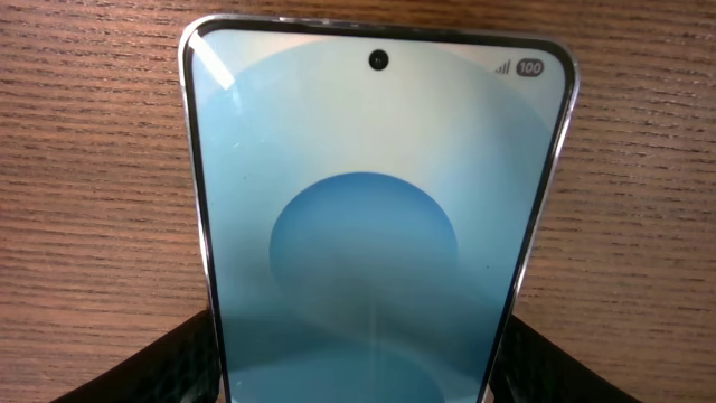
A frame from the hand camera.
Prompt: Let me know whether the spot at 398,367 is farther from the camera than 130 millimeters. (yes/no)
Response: No.

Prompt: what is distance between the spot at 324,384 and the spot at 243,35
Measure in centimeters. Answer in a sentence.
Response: The distance from the spot at 324,384 to the spot at 243,35 is 8.0 centimeters.

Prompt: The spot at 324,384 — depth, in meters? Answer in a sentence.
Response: The range from the camera to the spot at 324,384 is 0.090 meters.

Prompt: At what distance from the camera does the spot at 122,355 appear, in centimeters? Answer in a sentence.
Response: The estimated depth of the spot at 122,355 from the camera is 10.4 centimeters.

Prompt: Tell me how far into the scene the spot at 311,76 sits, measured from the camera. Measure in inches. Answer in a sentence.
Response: Measured from the camera, the spot at 311,76 is 2.5 inches away.

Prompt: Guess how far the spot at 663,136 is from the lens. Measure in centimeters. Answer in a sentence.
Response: Along the camera's viewing axis, the spot at 663,136 is 7.9 centimeters out.

